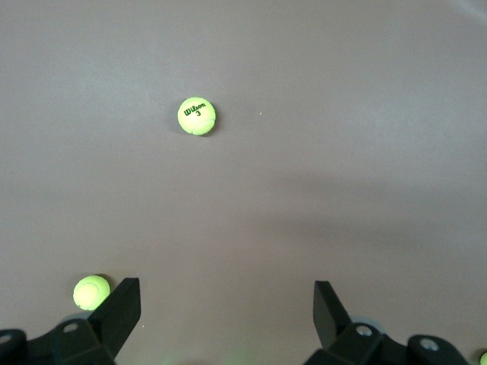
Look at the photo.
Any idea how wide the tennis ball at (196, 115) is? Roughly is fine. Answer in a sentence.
The tennis ball at (196, 115) is roughly 7 cm across.
